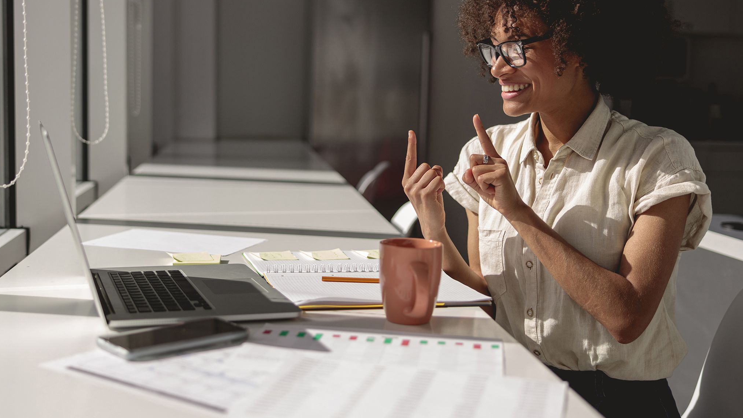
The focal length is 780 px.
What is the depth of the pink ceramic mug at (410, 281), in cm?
102.8
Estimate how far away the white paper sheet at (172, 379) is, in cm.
81.4
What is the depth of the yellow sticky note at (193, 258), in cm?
140.8
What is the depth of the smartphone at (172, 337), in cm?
89.3
